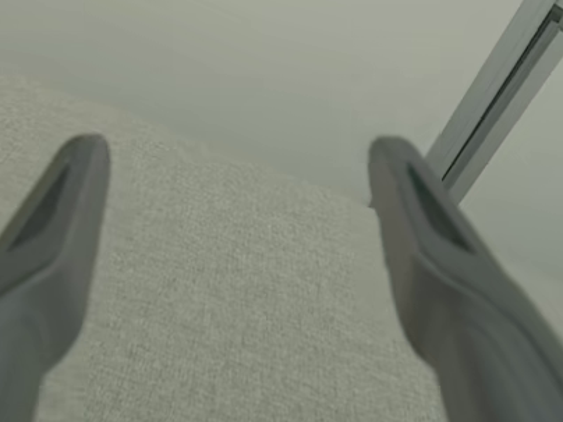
Prompt: Less than 87 centimetres from the camera: is that where the point at (75, 13) is? (Y/N)
Response: Y.

Prompt: Less than 71 centimetres from the camera: is that where the point at (25, 149) is? (Y/N)
Response: Y.

Prompt: Less than 54 centimetres from the camera: is that where the point at (170, 389) is? (Y/N)
Response: Y.

Prompt: Less than 6 centimetres from the camera: is that where the point at (467, 329) is? (Y/N)
Response: N.

Prompt: Less than 70 centimetres from the camera: is that where the point at (153, 298) is? (Y/N)
Response: Y.

Prompt: Less than 40 centimetres from the camera: is that where the point at (96, 22) is? (Y/N)
Response: N.

Prompt: Along the viewing direction, how far away is the point at (425, 305)?
Response: 8.4 centimetres.

